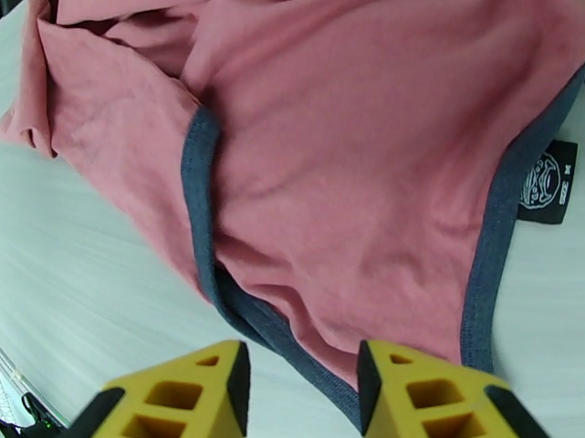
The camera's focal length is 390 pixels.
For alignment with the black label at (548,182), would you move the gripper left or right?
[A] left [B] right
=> B
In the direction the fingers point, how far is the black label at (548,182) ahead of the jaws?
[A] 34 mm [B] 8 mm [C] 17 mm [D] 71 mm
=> D
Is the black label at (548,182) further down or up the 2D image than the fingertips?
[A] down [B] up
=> B
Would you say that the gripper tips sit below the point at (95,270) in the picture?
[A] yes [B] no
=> A
